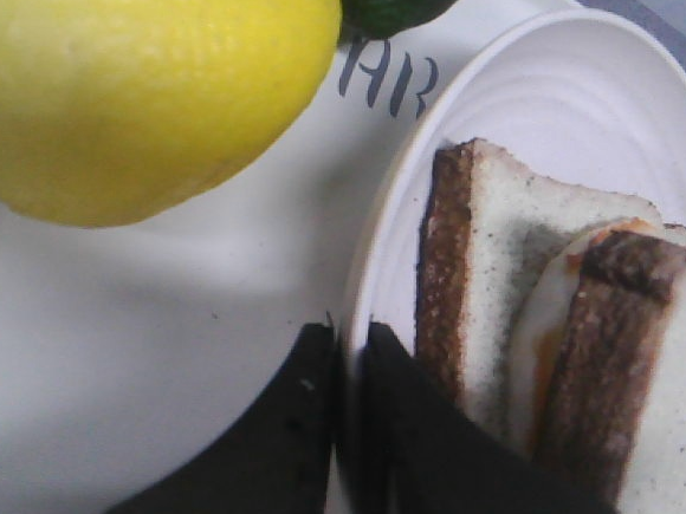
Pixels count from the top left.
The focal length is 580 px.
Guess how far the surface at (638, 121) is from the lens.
About 8.1 in
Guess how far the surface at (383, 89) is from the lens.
About 8.0 in
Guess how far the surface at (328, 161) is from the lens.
About 7.2 in
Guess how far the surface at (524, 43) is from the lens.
About 6.1 in
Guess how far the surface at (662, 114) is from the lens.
About 8.0 in
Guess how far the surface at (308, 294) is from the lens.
About 6.7 in
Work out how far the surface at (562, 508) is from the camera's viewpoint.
About 2.5 in
